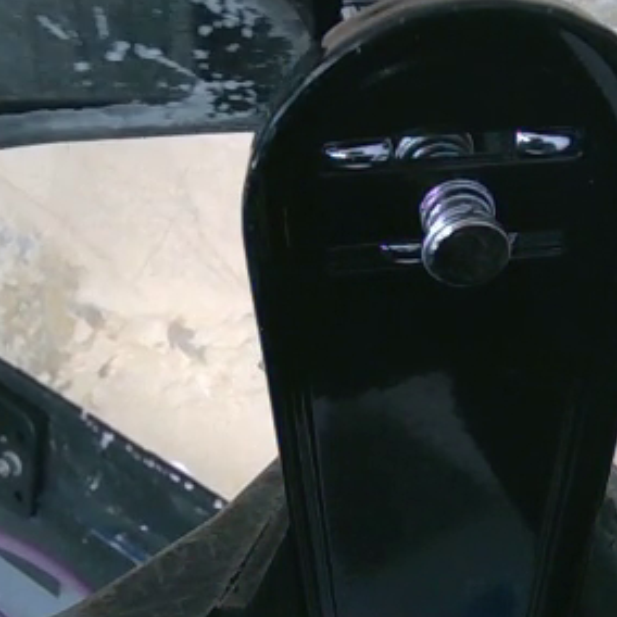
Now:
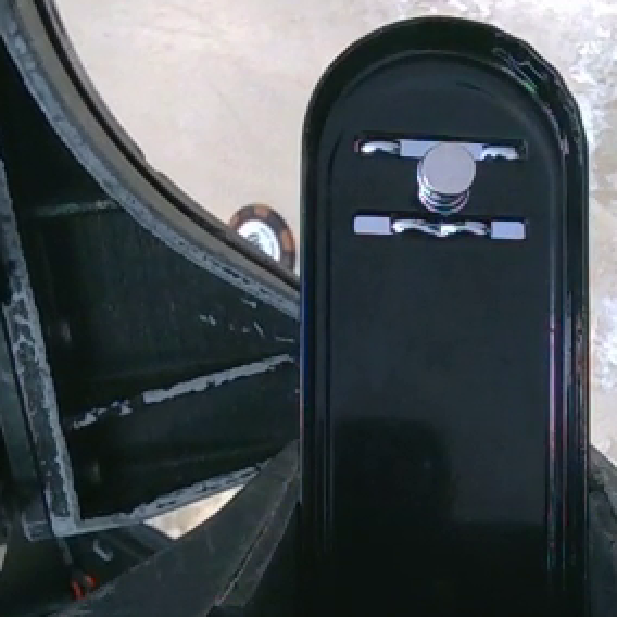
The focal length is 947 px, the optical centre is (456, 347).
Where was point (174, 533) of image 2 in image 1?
[42, 378]
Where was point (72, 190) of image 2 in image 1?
moved
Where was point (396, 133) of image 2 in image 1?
moved
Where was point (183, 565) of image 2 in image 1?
on the gripper
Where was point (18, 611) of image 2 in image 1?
out of view
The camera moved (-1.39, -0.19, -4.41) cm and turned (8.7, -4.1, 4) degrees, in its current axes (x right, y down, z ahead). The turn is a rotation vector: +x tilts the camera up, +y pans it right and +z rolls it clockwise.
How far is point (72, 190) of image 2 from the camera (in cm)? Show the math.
Match in image 1: it moved, so can't triangulate
Depth ≈ 16.6 cm
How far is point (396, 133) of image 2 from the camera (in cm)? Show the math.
Match in image 1: it moved, so can't triangulate
Depth ≈ 11.3 cm
